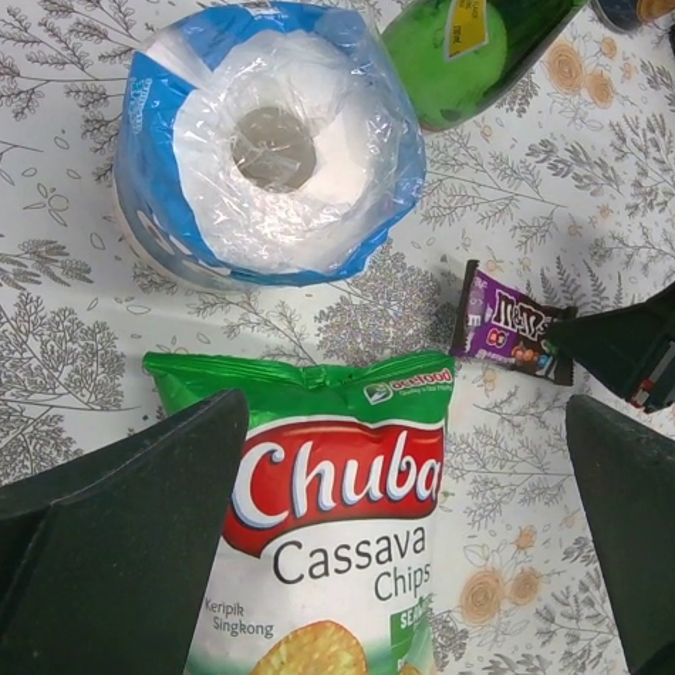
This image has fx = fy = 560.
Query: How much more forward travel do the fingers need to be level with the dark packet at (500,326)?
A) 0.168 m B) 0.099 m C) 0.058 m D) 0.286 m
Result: A)
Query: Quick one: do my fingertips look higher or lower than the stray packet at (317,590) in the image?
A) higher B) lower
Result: A)
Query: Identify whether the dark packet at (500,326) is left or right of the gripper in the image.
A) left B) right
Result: B)
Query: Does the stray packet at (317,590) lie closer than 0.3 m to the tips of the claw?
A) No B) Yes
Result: B)
